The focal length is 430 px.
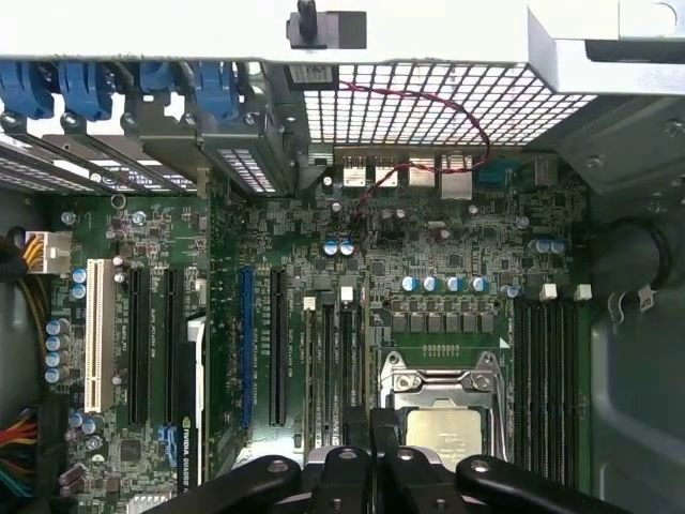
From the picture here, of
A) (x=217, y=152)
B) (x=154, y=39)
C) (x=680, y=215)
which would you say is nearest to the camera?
(x=154, y=39)

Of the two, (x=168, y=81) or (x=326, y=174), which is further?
(x=326, y=174)

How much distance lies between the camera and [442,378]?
0.247 meters

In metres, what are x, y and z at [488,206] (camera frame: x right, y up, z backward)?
(0.089, 0.035, -0.256)

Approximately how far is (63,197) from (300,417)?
0.192 metres

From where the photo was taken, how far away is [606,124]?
0.172 m

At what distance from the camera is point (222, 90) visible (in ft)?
0.426

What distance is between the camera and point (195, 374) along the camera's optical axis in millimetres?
180

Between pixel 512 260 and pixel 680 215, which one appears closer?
pixel 680 215

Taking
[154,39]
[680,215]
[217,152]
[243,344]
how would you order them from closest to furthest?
[154,39] < [217,152] < [680,215] < [243,344]

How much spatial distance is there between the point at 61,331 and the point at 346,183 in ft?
0.603

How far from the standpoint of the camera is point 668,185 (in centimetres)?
17.8

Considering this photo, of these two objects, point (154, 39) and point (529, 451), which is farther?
point (529, 451)

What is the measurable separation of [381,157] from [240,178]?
77 mm

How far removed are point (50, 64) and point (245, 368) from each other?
168 mm

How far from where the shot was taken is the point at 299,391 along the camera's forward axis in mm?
249

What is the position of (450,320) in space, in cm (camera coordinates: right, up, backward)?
(6.4, -3.3, -24.8)

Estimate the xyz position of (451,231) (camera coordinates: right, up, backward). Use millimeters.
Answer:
(66, 19, -254)

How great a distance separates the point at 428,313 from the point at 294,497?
0.557ft

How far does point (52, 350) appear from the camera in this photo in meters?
0.241

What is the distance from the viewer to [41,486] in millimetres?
223

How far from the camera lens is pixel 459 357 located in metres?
0.252

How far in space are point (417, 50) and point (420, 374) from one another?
18.7cm
